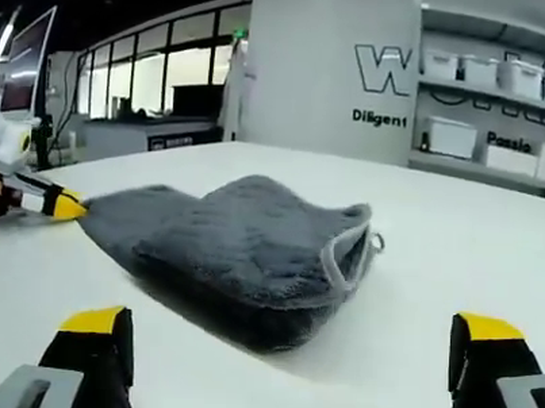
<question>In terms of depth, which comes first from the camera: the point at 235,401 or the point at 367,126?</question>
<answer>The point at 235,401.</answer>
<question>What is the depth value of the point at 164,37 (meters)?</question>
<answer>3.92m.</answer>
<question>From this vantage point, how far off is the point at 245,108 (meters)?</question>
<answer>2.81m.</answer>
